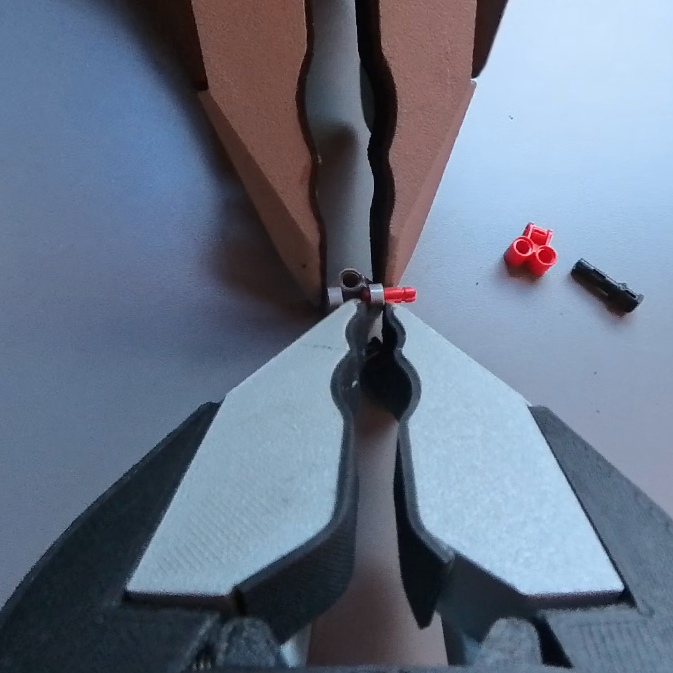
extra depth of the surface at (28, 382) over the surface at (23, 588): 8.4 centimeters.
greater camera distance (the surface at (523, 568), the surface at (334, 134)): The surface at (334, 134).
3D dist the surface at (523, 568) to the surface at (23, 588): 6.3 centimeters.
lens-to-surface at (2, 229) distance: 16.4 centimeters.
